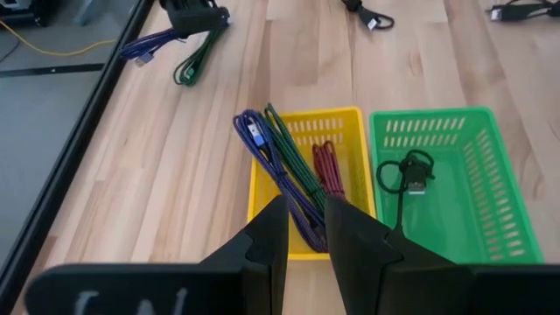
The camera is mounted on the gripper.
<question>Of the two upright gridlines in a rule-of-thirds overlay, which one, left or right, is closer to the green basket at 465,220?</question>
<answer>Right.</answer>
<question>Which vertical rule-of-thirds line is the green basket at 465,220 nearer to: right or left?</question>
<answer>Right.</answer>
